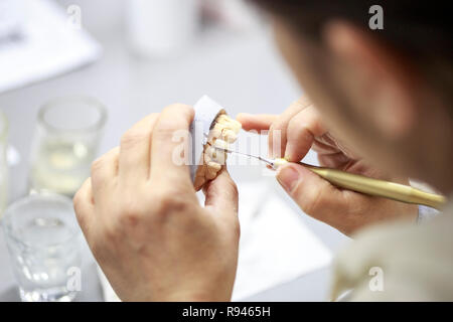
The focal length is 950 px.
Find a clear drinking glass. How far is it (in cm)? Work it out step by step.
Location: (65, 143)
Edges: (48, 189), (83, 97)
Size in pixels = √((83 - 48)² + (189 - 97)²) = 98 px
True size ≈ 8.0 cm
Distance = focal length × true size / size in pixels = 950 × 8.0 / 98 = 77.6 cm
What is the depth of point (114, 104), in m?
0.885
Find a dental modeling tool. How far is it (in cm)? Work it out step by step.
Location: (360, 183)
Edges: (215, 147), (443, 203)
Size in pixels = √((443 - 215)² + (203 - 147)²) = 235 px
True size ≈ 14.6 cm
Distance = focal length × true size / size in pixels = 950 × 14.6 / 235 = 59.0 cm
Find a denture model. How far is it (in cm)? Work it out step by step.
Location: (210, 140)
Edges: (199, 189), (215, 103)
Size in pixels = √((215 - 199)² + (189 - 103)²) = 87 px
True size ≈ 5.7 cm
Distance = focal length × true size / size in pixels = 950 × 5.7 / 87 = 62.2 cm
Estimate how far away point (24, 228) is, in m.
0.684
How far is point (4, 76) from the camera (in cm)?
88.9
